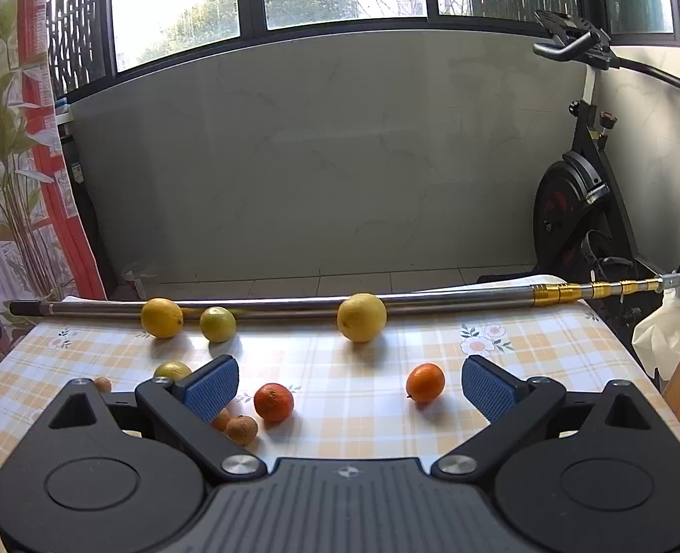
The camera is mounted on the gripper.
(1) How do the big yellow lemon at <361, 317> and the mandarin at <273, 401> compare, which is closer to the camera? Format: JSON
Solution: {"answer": "mandarin"}
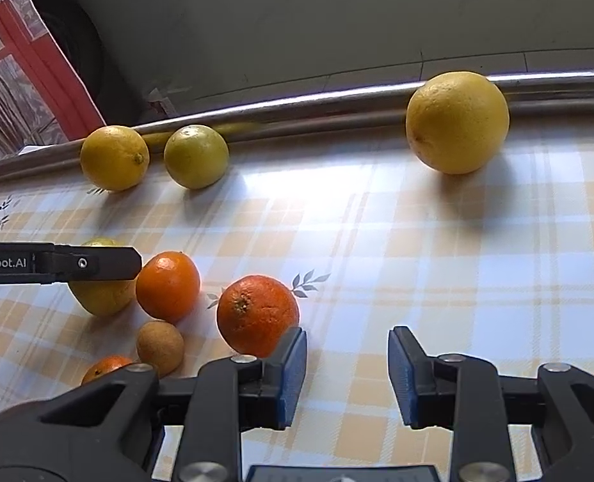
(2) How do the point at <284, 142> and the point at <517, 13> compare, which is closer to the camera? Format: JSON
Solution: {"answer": "point at <284, 142>"}
